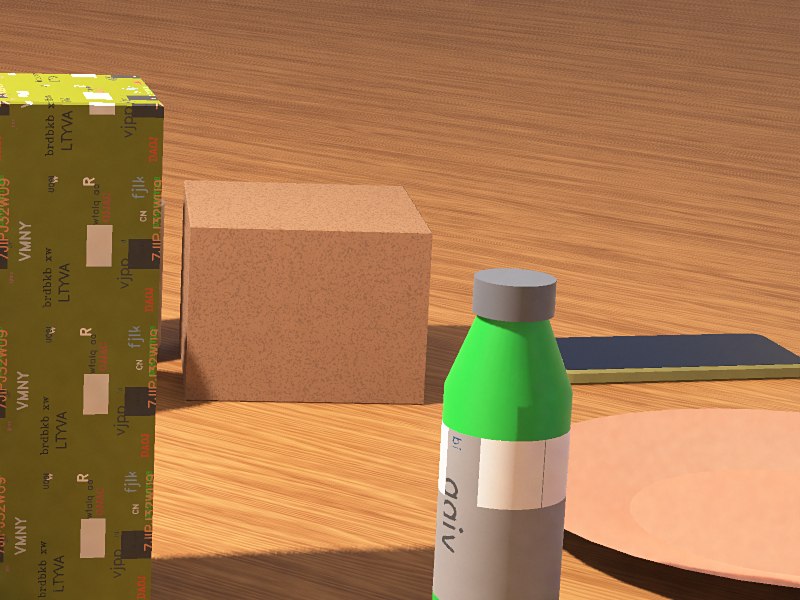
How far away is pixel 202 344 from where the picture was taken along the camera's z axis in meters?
1.180

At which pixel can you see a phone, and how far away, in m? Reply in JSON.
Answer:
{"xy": [675, 358], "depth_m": 1.286}

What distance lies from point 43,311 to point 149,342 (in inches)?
1.56

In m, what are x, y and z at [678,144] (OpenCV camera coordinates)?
(0.238, -0.133, 2.050)

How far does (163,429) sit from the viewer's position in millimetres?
1136

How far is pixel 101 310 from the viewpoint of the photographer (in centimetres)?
85.2

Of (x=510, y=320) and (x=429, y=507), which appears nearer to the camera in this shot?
(x=510, y=320)

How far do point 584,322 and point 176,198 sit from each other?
41.5 cm

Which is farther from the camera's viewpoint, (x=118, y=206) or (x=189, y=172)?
(x=189, y=172)

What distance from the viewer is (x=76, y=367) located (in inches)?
33.66

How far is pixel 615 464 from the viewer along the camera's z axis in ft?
3.554

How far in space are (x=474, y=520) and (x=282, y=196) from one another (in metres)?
0.417

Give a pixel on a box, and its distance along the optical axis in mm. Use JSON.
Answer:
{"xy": [303, 293], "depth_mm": 1180}

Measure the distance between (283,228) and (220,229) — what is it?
0.031m

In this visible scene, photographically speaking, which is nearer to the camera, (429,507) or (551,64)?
(429,507)

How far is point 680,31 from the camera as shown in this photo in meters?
2.896

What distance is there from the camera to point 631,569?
3.197 feet

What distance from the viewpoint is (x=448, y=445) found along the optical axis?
872mm

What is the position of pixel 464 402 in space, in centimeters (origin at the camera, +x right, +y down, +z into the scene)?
(2.3, 3.7, 86.2)
